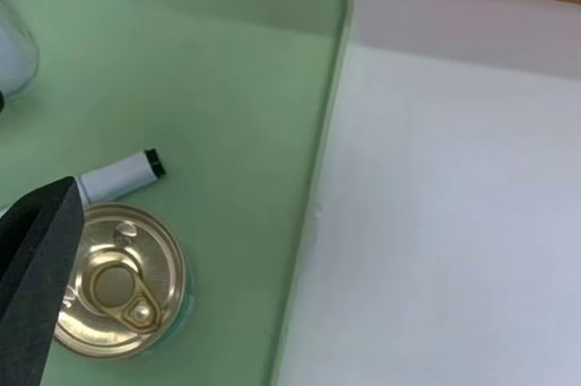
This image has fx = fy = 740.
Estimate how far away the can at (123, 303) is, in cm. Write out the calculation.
Physical size ≈ 6.2 cm
Edges: (110, 358), (147, 213)
Apparent size = √((147 - 110)² + (358 - 213)²) = 150 px
Distance = focal length · physical size / apparent size = 740 · 6.2 / 150 = 30.6 cm
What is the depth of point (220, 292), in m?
0.34
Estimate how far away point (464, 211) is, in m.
0.34
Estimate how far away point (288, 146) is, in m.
0.35
